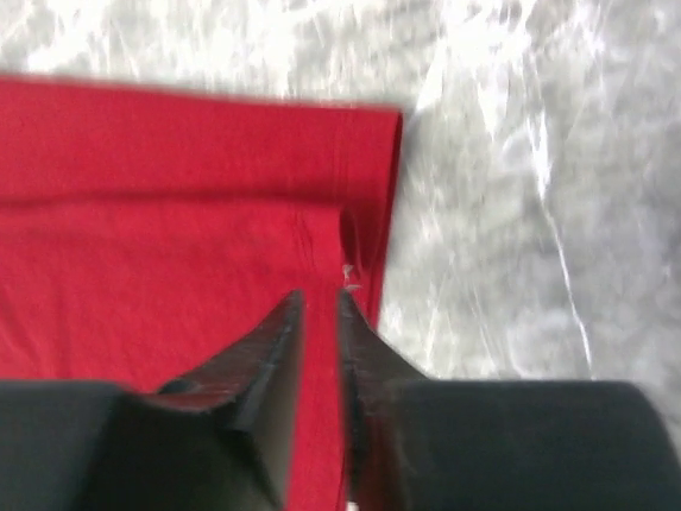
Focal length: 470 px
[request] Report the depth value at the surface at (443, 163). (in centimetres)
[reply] 19.1 centimetres
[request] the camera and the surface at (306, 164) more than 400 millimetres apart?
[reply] no
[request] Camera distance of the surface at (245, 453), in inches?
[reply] 2.4 inches
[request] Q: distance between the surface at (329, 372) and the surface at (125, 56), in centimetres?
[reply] 18.8 centimetres
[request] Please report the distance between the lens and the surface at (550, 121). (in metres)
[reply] 0.174 metres
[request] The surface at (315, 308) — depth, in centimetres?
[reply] 22.7 centimetres
